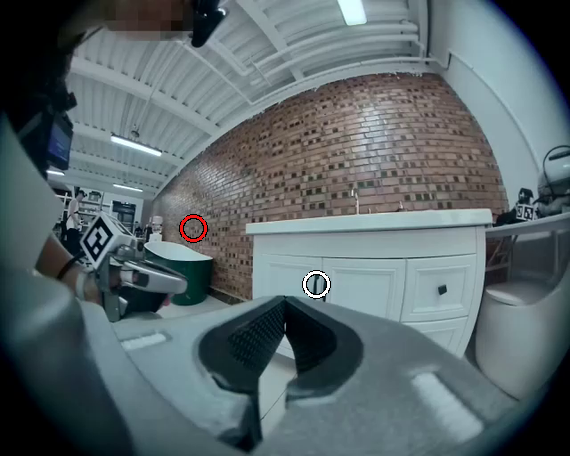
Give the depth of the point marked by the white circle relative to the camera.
0.47 m
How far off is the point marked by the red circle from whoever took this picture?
1.85 m
